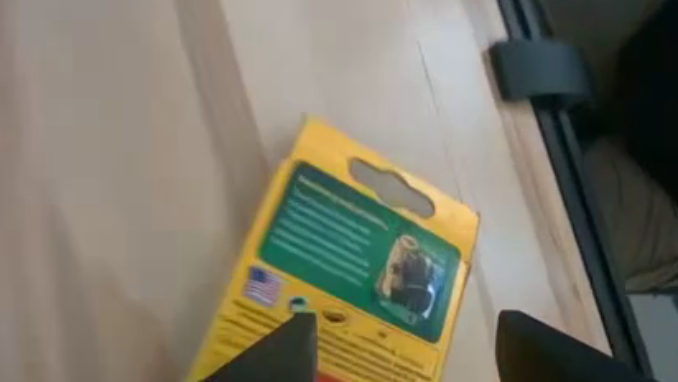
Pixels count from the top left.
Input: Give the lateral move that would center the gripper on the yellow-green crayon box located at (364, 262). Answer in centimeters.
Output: Something like 1.1 centimeters to the left.
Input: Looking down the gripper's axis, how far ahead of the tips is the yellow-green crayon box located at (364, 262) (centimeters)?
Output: 5.0 centimeters forward.
